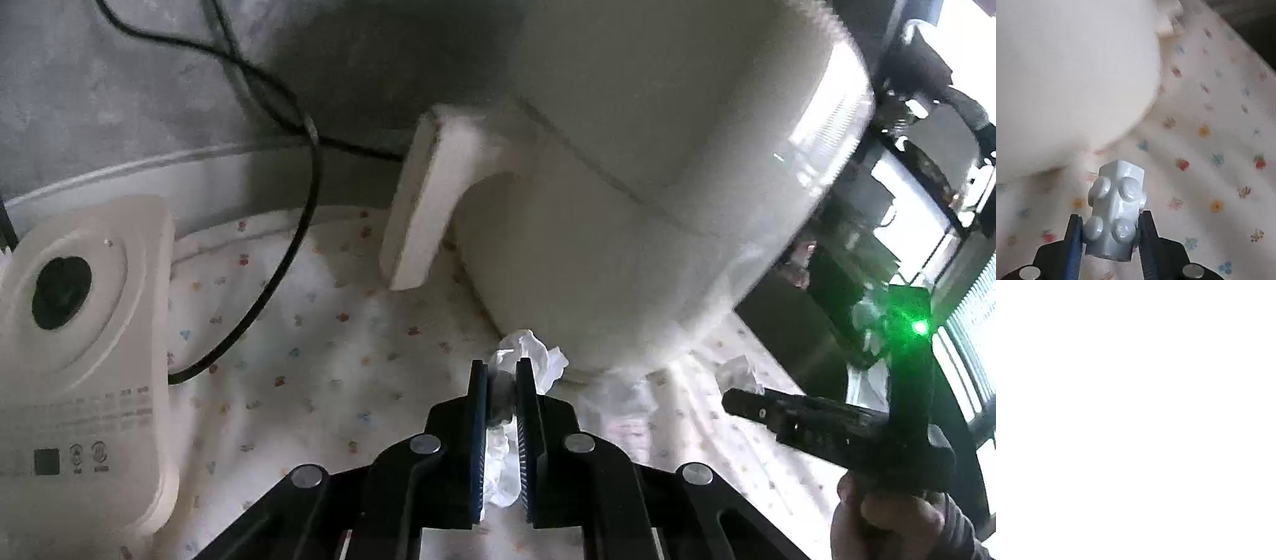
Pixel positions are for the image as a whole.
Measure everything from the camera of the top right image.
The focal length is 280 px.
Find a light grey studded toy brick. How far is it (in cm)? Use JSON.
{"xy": [1115, 217], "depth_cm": 10.8}
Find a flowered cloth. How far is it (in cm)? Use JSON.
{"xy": [1244, 201], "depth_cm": 13.6}
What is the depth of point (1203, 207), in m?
0.14
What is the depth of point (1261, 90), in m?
0.17
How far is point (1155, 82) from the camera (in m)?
0.17
